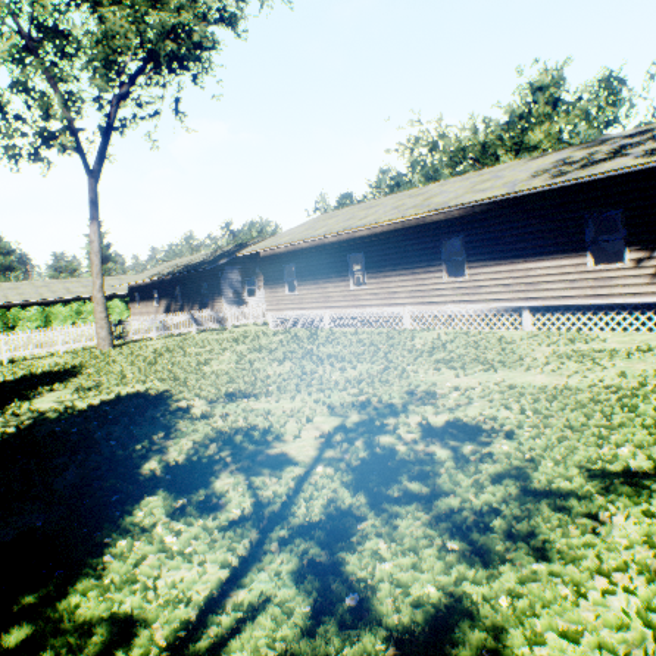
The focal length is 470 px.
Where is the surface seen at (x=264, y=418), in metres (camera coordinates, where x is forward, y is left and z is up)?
(8.15, 1.11, -1.55)

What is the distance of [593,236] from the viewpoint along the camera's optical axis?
23.0 meters

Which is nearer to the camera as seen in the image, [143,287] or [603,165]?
[603,165]

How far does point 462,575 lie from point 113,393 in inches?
413

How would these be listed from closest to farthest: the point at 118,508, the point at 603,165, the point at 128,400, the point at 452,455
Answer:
the point at 118,508, the point at 452,455, the point at 128,400, the point at 603,165

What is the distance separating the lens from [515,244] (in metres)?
15.5

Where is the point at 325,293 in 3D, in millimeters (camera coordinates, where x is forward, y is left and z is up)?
(22883, 138, 1710)

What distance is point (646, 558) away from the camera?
357cm

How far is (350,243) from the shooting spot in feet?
69.4

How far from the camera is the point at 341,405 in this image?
8.63m

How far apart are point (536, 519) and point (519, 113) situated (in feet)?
147

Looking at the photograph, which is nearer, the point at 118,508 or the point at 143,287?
the point at 118,508

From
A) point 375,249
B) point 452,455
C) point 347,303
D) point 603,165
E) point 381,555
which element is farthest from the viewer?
point 347,303

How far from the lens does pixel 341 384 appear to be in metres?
10.2

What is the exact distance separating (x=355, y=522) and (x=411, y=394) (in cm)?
473

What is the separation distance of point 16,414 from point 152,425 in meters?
4.06

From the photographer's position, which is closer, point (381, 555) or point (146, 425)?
point (381, 555)

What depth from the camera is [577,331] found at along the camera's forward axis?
47.0 feet

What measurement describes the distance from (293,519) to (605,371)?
24.7ft

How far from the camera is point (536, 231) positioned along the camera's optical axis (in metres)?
15.0

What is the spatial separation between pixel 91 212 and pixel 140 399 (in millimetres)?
16179

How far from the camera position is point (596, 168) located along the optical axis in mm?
12863

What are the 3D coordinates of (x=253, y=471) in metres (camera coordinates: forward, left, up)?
(5.89, 0.93, -1.78)
